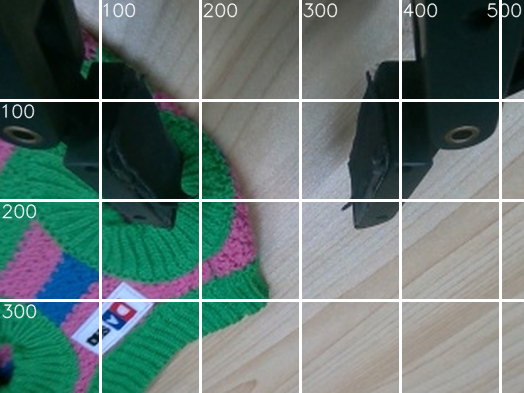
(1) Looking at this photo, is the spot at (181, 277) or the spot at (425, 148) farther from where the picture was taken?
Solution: the spot at (181, 277)
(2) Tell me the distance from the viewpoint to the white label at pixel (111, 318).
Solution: 14.4 centimeters
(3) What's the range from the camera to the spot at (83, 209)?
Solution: 12.4 centimeters
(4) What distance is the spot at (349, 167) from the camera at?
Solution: 11.1 centimeters
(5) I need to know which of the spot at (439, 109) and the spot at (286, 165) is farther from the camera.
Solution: the spot at (286, 165)
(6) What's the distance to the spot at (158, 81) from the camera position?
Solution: 11.1 centimeters
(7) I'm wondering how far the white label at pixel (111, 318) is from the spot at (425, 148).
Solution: 12.9 centimeters
